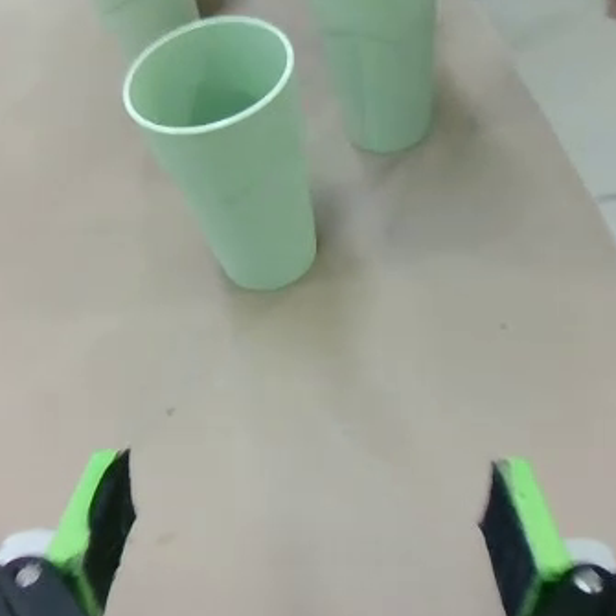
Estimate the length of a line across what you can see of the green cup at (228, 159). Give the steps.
Physical size ≈ 7.3 cm
Opposite edges: (180, 188), (300, 116)
Apparent size = √((300 − 180)² + (188 − 116)²) = 140 px
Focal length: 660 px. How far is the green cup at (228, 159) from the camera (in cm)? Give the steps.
Distance from the camera = focal length × physical size ÷ apparent size = 660 × 7.3 ÷ 140 = 34.4 cm
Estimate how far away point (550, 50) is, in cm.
179.6
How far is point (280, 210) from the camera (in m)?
0.365
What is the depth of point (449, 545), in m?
0.321
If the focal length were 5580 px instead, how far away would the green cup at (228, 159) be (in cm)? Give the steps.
Distance from the camera = focal length × physical size ÷ apparent size = 5580 × 7.3 ÷ 140 = 291.0 cm
